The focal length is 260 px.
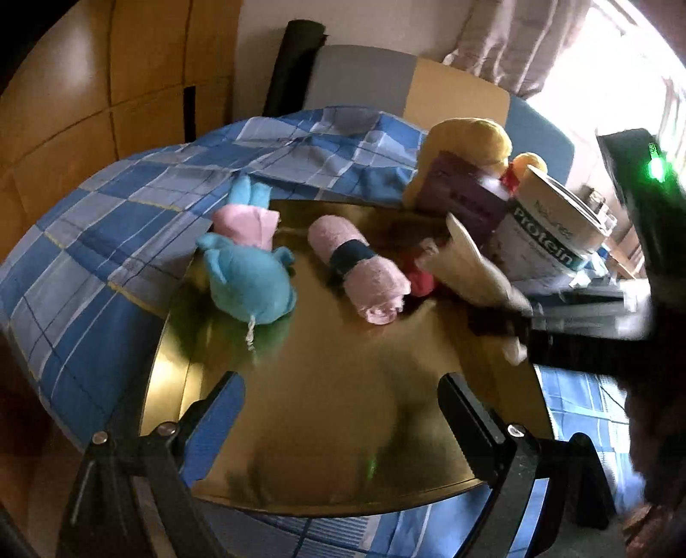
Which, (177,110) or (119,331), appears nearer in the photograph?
(119,331)

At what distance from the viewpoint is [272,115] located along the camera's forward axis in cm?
87.7

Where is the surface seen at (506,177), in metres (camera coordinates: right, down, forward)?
(0.228, -0.168, 0.282)

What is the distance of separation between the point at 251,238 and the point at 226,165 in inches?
12.85

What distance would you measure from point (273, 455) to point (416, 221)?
0.279 metres

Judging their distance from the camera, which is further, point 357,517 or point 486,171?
point 486,171

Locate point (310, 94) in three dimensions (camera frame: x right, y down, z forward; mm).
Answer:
(-112, -773, 768)

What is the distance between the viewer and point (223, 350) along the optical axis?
0.648 ft

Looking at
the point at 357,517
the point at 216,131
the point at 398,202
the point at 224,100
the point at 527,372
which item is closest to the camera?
the point at 357,517

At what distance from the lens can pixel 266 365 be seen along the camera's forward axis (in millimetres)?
196

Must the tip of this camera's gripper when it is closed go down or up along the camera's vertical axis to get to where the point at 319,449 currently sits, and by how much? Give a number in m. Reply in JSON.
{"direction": "down", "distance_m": 0.068}

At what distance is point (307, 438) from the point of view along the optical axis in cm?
16.5

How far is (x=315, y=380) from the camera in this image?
7.66 inches

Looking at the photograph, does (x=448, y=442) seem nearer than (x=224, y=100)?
Yes

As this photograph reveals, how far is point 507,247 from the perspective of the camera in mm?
245

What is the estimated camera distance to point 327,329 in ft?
0.745

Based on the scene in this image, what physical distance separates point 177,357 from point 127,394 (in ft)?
0.220

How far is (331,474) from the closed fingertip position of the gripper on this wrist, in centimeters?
8.5

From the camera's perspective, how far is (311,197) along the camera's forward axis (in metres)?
0.375

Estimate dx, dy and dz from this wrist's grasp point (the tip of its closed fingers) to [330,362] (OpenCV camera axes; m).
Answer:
(-0.008, 0.015, 0.077)

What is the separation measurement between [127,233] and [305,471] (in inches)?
14.76

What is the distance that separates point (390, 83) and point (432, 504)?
1.083 m

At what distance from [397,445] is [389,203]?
34.5 centimetres

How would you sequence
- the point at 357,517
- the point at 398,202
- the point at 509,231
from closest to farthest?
the point at 357,517 → the point at 509,231 → the point at 398,202

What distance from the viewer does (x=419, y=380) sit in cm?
20.7

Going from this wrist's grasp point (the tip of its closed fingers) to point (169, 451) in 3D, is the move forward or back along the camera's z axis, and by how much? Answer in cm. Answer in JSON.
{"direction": "back", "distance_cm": 7.4}

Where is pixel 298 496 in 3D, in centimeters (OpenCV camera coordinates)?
(-2.7, 12.9, 13.5)
